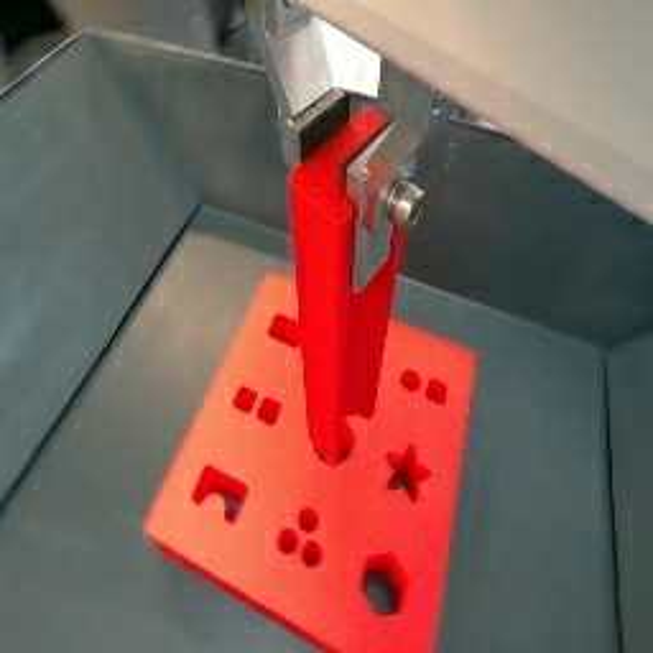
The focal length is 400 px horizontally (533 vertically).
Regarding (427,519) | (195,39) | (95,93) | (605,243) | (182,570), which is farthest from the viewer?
(195,39)

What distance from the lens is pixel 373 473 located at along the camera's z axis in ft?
1.093

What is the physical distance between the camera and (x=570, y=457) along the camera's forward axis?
1.281ft

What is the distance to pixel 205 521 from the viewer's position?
1.036 feet

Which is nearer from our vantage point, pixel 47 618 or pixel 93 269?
pixel 47 618

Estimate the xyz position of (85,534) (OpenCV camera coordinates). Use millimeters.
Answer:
(-212, 142, 357)

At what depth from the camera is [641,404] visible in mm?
377

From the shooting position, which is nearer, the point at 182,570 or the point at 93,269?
the point at 182,570

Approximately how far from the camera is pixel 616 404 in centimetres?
40.2

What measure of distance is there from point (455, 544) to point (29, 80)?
0.572m

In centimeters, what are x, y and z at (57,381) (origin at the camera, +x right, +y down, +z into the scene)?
(-27.1, 4.3, 40.8)

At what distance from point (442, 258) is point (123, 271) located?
380mm

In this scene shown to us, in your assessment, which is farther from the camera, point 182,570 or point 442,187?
point 442,187

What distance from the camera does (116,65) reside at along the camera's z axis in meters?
0.503

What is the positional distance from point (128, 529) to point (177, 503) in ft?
0.246

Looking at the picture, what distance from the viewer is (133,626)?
0.325 m

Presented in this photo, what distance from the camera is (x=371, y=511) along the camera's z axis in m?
0.319

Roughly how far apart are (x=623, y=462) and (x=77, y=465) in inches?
20.57

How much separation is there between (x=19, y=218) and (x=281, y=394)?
1.018ft

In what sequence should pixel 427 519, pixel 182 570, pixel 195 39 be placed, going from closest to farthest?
pixel 427 519
pixel 182 570
pixel 195 39

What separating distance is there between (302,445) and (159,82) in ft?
1.285

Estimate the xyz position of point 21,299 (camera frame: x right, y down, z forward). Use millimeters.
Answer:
(-301, -20, 399)

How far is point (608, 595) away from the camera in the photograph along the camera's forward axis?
335 mm
